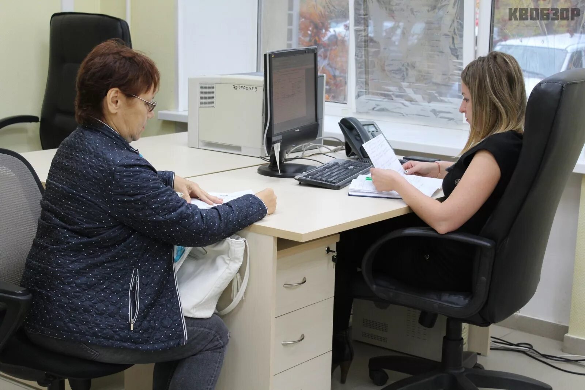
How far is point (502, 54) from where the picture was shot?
6.13 feet

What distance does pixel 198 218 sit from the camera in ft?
4.93

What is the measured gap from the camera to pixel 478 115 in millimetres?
1870

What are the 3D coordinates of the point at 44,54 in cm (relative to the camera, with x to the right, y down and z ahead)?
(-135, -76, 352)

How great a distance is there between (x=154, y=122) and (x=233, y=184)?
6.07 ft

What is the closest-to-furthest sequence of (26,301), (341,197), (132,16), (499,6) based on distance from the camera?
(26,301), (341,197), (499,6), (132,16)

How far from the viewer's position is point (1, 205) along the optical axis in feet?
5.22

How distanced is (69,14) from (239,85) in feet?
4.03

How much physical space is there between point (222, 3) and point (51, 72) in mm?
1080

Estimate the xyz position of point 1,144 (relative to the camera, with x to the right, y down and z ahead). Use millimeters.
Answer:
(-1529, -264, 3396)

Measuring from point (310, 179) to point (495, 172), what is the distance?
0.63 metres

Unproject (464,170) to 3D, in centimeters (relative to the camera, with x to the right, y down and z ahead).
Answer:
(50, -7, 187)

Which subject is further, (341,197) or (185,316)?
(341,197)

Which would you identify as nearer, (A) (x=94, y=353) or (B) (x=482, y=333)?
(A) (x=94, y=353)

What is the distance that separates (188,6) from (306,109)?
159 centimetres

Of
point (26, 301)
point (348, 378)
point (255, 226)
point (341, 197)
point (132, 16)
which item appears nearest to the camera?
point (26, 301)

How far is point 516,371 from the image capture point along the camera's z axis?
250 centimetres

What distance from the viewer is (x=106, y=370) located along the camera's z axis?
149 cm

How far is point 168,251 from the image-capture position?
5.00ft

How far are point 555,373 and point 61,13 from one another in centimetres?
285

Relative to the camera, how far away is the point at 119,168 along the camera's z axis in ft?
4.60

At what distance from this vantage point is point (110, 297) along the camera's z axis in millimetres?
1430

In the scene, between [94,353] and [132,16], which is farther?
[132,16]
